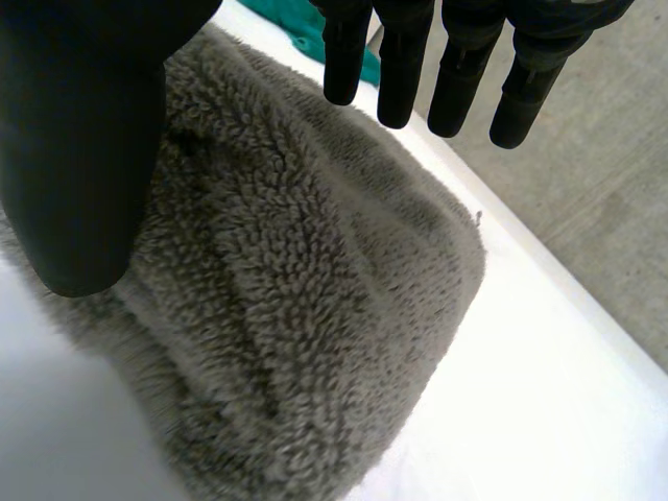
[INFO] pixel (431, 38) vs pixel (580, 120) nearer: Pixel (580, 120).
[INFO] depth to pixel (526, 154): 68 centimetres.
[INFO] pixel (610, 301) depth (from camera): 59 centimetres.
[INFO] farther item, pixel (481, 182) vs pixel (601, 261): Pixel (481, 182).
[INFO] distance from camera to pixel (594, 73): 62 centimetres.
[INFO] d(pixel (601, 261), pixel (610, 301)): 6 centimetres.
